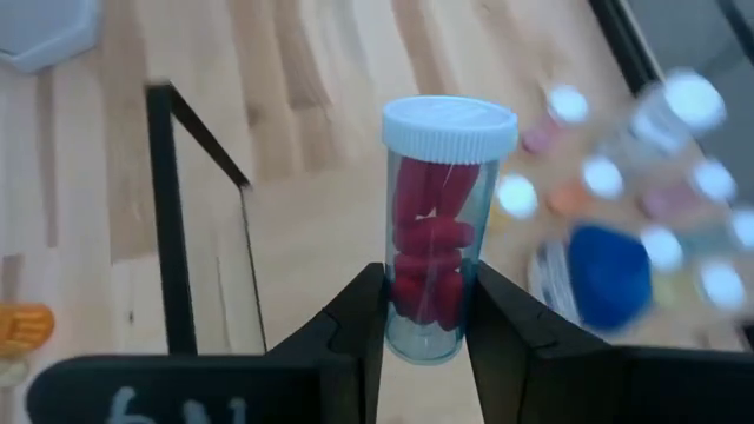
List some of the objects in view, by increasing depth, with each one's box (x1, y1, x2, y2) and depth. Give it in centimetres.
1. black rectangular frame: [145, 82, 267, 356]; 17.9 cm
2. blue plastic object: [568, 224, 652, 331]; 21.6 cm
3. small white-capped bottle: [653, 260, 749, 314]; 24.7 cm
4. white plastic container: [596, 69, 727, 175]; 25.7 cm
5. white plastic container: [640, 160, 736, 221]; 26.8 cm
6. small white-capped bottle: [521, 85, 589, 154]; 27.8 cm
7. orange plastic object: [547, 179, 595, 218]; 29.6 cm
8. orange plastic object: [0, 303, 54, 358]; 29.9 cm

